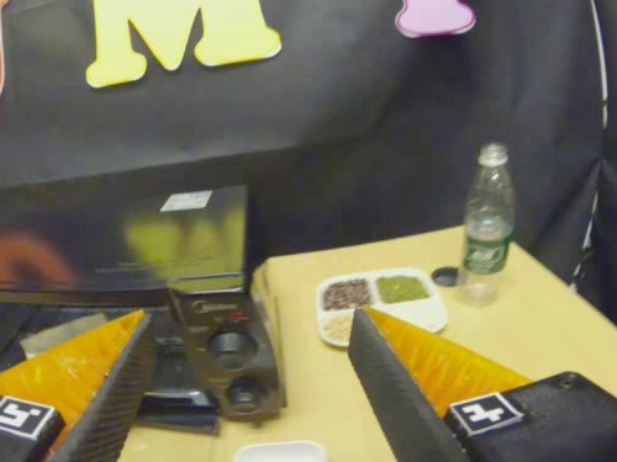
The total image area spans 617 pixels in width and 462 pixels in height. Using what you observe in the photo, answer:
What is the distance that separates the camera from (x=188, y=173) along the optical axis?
2.048ft

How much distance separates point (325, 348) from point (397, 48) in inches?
20.09

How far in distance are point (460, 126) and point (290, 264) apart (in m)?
0.391

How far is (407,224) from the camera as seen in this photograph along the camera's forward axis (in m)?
0.704

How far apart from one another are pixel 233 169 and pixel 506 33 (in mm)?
566

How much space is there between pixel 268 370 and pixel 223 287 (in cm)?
10.4

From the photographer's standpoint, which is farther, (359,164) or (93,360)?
(359,164)

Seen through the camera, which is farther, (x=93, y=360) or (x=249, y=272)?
(x=249, y=272)

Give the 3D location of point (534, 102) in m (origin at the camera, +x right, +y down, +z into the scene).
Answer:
(0.439, -0.245, 0.627)

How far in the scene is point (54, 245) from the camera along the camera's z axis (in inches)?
13.05

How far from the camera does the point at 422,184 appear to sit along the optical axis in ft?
2.206

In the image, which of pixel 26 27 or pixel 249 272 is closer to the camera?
pixel 249 272

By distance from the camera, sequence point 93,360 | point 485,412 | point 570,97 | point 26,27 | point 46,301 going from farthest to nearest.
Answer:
point 570,97, point 26,27, point 46,301, point 93,360, point 485,412

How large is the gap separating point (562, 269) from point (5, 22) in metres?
1.321

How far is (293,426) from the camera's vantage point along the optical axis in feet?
1.124

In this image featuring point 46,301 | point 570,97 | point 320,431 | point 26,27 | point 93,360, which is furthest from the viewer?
point 570,97

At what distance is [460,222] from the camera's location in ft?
2.336

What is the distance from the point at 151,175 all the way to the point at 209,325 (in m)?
0.430

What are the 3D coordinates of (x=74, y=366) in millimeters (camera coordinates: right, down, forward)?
(-67, 50, 99)

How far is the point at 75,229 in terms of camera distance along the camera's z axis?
369 mm

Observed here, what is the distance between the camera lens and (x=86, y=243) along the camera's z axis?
336 millimetres

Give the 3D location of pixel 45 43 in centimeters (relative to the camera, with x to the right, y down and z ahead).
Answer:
(-44.5, -34.9, 49.3)

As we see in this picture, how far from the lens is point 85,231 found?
36.3 centimetres
